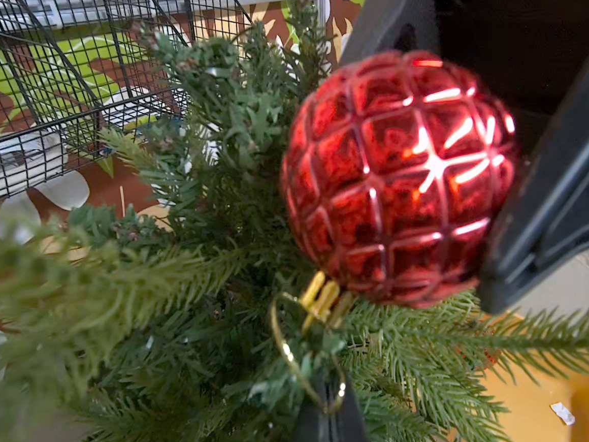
1. what depth is the faceted red ornament at
Use a full sentence.
The camera's distance to the faceted red ornament comes out to 59 millimetres.
2. need width of the faceted red ornament
Use a full sentence.
In reality, the faceted red ornament is 42 millimetres wide.
